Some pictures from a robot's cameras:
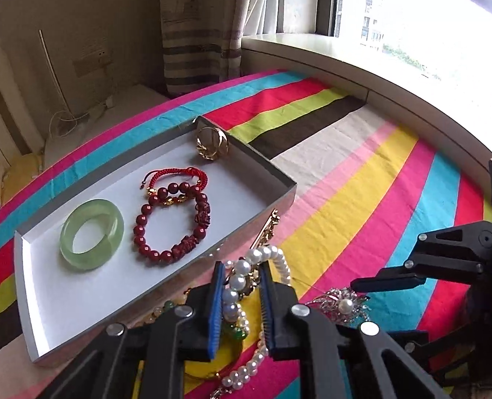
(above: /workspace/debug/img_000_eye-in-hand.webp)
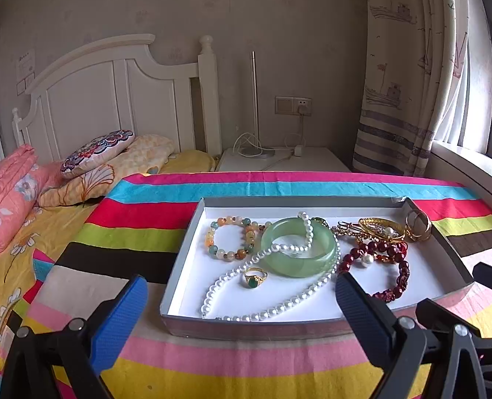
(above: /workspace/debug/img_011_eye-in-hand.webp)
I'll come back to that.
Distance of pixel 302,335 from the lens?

13.8 centimetres

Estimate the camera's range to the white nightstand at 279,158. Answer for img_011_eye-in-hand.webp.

91.4 centimetres

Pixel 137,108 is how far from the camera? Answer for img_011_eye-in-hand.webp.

96.5 centimetres

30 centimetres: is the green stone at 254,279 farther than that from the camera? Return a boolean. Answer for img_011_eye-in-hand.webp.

False

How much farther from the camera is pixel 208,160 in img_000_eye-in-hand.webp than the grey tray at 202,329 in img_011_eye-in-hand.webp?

12.9 centimetres

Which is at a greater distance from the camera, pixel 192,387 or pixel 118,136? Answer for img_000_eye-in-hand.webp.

Pixel 118,136

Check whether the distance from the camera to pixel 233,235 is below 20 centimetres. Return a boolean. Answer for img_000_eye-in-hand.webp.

True

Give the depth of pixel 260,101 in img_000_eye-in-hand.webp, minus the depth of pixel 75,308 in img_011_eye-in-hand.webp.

21.3 centimetres

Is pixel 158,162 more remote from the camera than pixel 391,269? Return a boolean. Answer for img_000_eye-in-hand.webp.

True

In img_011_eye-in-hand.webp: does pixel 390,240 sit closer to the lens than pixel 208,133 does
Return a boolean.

True

